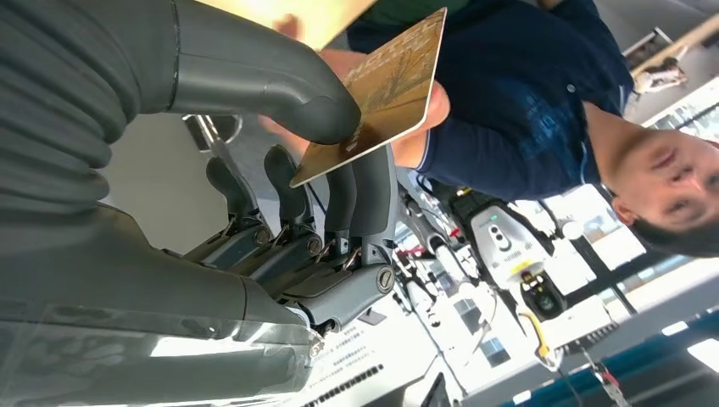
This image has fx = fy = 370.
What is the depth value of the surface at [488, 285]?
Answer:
About 1.604 metres from the camera.
